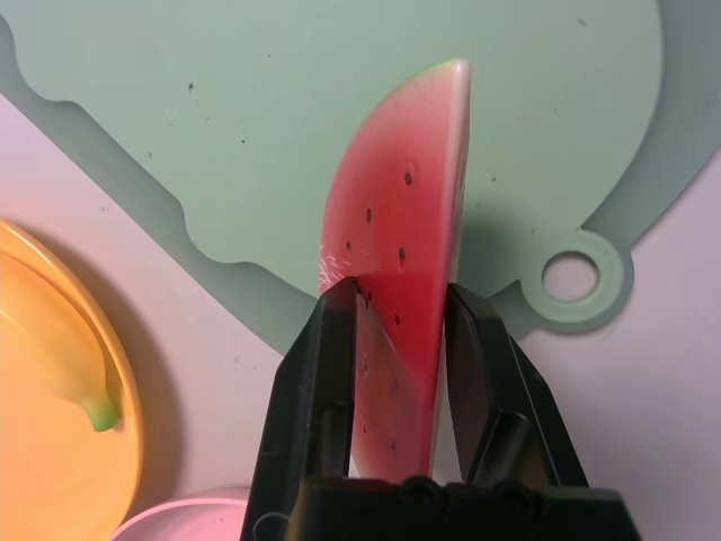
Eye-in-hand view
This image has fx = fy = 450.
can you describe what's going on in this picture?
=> a black gripper is holding a toy watermelon slice over a pale green board. to the left there's an orange plate with a yellow-orange toy on it that has a green tip, and the rim of something pink shows at the bottom. it's all on a light pinkish surface.
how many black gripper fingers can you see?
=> two fingers
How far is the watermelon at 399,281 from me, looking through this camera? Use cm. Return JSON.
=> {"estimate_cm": 10.7}
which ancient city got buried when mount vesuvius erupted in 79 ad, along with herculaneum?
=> that was pompeii.
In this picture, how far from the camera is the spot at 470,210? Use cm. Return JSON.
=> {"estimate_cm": 16.8}
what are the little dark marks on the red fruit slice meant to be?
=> seeds
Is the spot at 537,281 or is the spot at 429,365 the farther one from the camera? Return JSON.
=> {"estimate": "spot at 537,281"}
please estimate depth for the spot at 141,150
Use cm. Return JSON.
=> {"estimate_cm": 19.5}
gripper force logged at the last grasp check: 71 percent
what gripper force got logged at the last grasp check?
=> it was logged at 71 percent.
